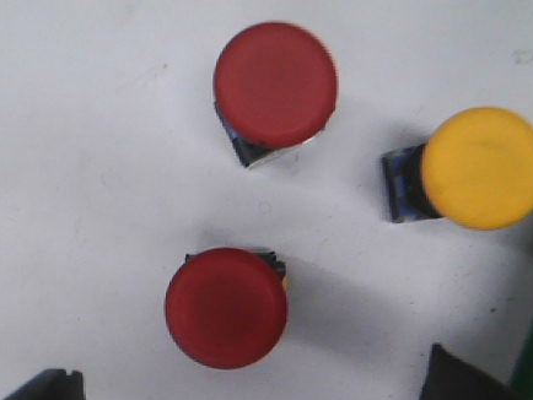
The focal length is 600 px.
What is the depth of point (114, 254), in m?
0.26
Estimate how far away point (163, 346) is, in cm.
26.5
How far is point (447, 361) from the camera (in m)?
0.12
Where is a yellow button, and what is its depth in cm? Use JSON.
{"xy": [486, 162], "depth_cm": 18.7}
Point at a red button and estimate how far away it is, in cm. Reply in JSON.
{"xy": [226, 306], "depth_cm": 18.8}
